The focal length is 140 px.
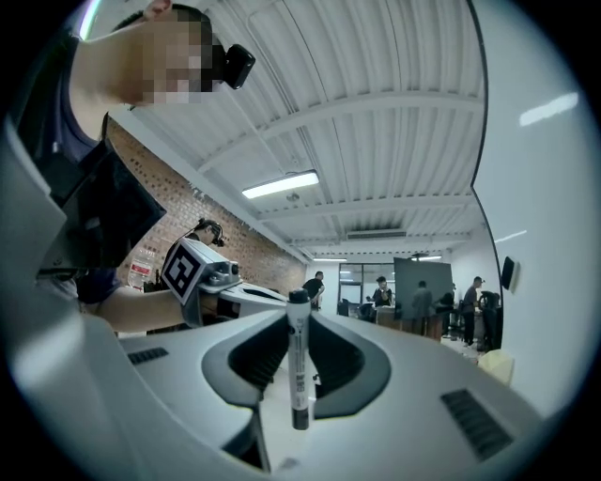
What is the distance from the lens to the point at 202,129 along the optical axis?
1421 mm

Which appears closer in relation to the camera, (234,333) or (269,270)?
(234,333)

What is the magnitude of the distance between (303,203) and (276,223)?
1411mm

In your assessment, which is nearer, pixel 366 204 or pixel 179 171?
pixel 179 171

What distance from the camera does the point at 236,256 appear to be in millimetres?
2663

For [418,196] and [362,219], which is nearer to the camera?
[418,196]

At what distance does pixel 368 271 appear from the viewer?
4.25m

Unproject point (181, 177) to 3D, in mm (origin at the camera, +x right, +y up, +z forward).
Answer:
(-1772, 919, 1667)

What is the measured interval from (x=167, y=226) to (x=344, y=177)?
268.0 cm

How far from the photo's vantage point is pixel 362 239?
321.6 centimetres

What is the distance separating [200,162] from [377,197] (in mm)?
3177

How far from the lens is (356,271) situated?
172.60 inches

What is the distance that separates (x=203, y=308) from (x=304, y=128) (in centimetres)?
189.1

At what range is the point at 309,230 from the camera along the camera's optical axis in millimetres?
3988

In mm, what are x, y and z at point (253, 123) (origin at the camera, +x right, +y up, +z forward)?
(-564, 1393, 1397)

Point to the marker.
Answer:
[298, 369]

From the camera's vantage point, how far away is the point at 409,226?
3.04 metres

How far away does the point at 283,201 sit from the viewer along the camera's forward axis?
2862 millimetres
